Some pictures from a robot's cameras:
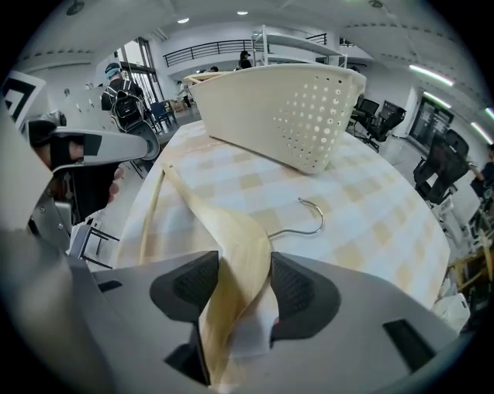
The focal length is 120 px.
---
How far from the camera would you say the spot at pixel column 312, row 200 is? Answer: About 146 mm.
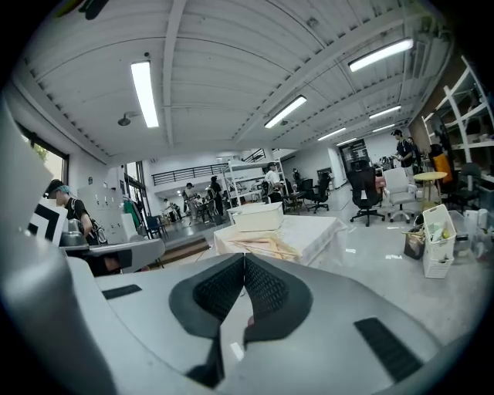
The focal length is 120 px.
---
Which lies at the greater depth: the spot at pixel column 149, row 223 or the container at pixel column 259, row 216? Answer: The spot at pixel column 149, row 223.
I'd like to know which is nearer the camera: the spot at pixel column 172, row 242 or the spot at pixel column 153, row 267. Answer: The spot at pixel column 153, row 267.
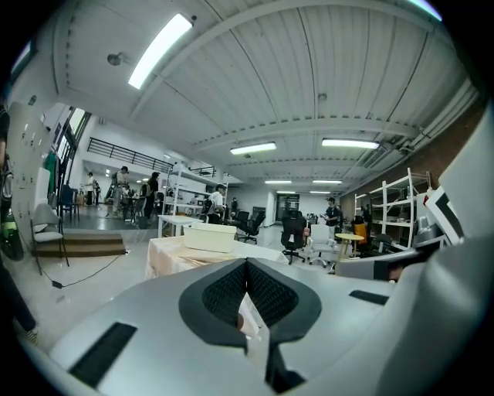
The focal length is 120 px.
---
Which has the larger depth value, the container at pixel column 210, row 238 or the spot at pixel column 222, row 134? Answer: The spot at pixel column 222, row 134.
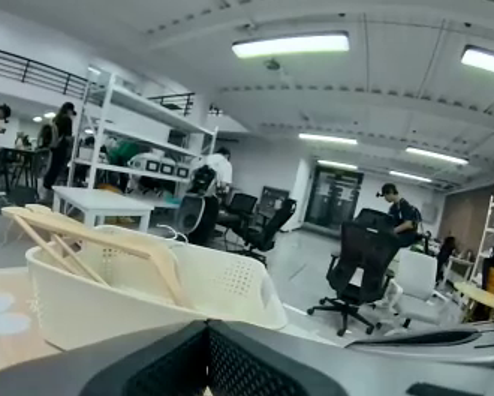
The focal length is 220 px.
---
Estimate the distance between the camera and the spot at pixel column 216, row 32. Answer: About 2456 mm.
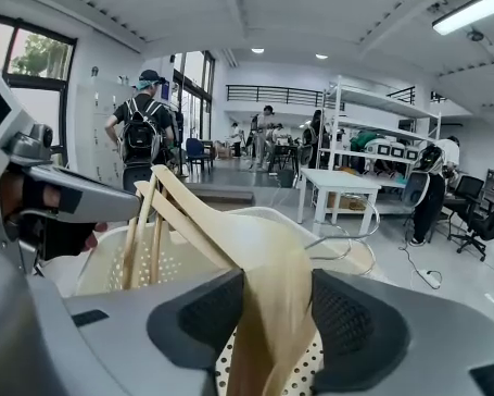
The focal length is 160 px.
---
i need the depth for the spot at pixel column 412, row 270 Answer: About 1057 mm.
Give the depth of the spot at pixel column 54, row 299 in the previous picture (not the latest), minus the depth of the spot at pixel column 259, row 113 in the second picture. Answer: -2169 mm.
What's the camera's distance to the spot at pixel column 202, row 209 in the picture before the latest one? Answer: About 2532 mm.
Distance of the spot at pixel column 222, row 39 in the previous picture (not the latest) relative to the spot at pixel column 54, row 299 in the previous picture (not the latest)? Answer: About 3223 mm.
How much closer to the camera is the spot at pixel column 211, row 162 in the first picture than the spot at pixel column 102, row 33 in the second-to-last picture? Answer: 1888 mm.
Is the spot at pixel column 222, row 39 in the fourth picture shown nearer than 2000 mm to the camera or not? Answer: No.
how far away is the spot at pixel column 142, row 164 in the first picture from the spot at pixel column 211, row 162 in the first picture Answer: About 2808 mm.
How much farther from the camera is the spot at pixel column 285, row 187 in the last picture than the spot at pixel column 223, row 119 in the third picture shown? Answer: 592 mm.
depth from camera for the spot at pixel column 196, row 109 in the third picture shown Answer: About 1882 mm.
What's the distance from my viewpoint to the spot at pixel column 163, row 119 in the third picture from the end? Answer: About 2094 mm.
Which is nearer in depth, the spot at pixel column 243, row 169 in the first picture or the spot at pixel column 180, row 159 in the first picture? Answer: The spot at pixel column 243, row 169 in the first picture.
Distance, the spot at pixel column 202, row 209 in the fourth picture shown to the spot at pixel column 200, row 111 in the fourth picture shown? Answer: About 2195 mm.
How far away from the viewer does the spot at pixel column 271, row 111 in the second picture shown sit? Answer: About 2550 mm.
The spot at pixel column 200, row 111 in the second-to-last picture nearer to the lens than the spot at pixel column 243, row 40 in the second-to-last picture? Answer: No.
